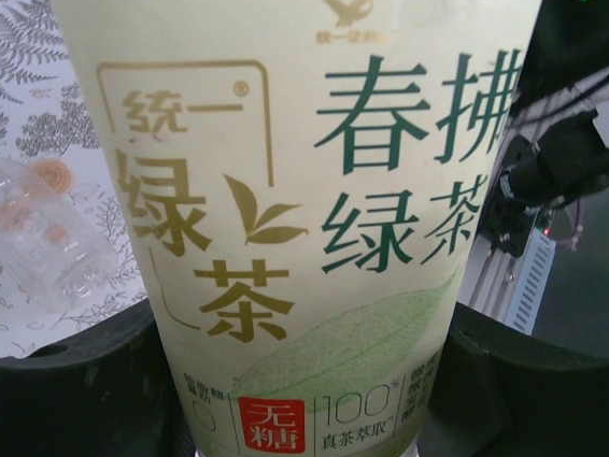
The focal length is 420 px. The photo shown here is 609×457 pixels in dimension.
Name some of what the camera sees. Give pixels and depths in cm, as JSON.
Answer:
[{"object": "label", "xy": [305, 175], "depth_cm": 5.3}]

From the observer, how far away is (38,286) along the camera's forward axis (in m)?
0.343

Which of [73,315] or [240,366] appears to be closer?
[240,366]

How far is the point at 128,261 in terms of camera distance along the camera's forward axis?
0.375 m

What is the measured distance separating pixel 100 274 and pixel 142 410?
0.321 m

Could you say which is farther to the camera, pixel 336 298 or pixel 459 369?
pixel 459 369

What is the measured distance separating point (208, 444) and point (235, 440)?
11 millimetres

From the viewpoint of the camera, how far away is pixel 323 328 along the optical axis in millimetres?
65

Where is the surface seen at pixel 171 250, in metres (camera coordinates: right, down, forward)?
(-0.019, 0.003, 0.061)

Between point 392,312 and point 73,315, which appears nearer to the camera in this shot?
point 392,312

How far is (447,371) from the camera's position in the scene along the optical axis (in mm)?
89

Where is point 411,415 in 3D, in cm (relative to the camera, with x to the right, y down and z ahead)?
(2.2, 3.9, 8.9)

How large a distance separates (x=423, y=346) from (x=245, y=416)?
0.034 metres

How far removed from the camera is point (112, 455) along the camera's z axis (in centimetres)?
6.8

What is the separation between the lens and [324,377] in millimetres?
70

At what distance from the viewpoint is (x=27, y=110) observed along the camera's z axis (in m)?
0.390

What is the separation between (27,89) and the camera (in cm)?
39.7

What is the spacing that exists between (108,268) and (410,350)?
0.349m
